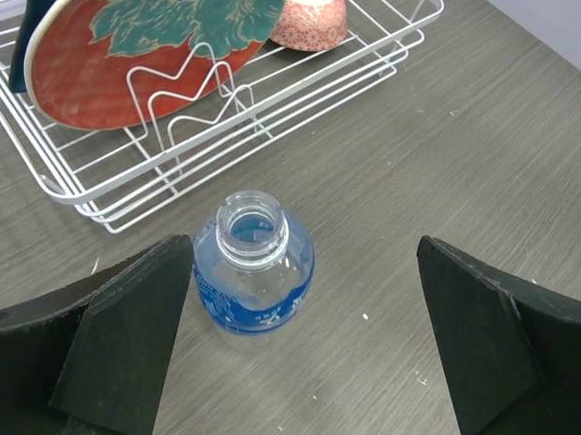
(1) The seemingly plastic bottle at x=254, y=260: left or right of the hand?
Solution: left
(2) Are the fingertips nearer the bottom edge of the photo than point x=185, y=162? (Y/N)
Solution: Y
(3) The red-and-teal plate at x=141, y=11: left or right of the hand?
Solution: left
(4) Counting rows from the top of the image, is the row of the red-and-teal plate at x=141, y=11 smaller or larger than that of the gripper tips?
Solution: smaller
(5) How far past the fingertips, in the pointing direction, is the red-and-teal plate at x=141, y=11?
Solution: 20 centimetres
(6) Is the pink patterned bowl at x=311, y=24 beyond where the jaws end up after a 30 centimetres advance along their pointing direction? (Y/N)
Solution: Y
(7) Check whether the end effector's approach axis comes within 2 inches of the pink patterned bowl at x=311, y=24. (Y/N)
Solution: N
